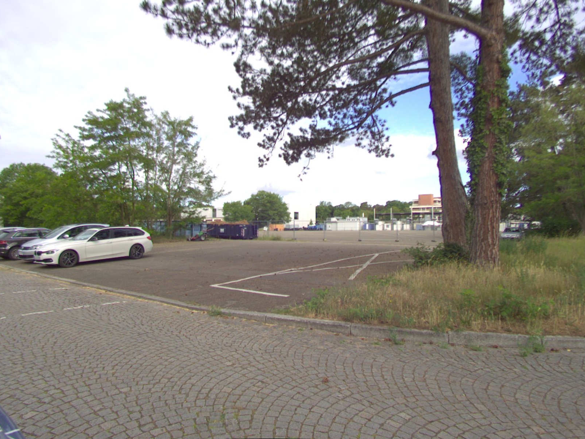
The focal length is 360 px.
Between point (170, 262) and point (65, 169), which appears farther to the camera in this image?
point (65, 169)

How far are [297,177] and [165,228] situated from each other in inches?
704

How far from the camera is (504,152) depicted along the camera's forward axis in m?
9.33

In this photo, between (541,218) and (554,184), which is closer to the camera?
(554,184)

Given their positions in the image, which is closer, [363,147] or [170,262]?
[170,262]

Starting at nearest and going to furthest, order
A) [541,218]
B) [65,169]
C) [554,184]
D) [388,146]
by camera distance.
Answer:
1. [388,146]
2. [65,169]
3. [554,184]
4. [541,218]

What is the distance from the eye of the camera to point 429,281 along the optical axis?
815 cm

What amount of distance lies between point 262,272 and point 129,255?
283 inches

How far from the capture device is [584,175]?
106 ft

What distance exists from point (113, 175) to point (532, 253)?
2235 cm

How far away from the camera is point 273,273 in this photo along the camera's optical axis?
10906 mm

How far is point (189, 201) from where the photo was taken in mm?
26046

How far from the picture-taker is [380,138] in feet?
53.4

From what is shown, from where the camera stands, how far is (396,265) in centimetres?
1241

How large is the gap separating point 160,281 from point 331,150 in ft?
27.5

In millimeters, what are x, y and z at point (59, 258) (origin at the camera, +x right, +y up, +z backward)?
(-8616, -1388, -12998)

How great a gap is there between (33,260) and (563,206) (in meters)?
44.1

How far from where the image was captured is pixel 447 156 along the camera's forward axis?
10662 millimetres

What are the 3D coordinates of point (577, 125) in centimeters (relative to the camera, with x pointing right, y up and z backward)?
(2829, 909, -3796)

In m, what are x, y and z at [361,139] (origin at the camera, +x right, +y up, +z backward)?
(3.06, 3.49, -16.62)

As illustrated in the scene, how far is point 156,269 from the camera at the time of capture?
41.2ft

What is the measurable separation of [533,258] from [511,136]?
4.10m

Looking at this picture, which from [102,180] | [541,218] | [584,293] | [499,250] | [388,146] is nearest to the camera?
[584,293]
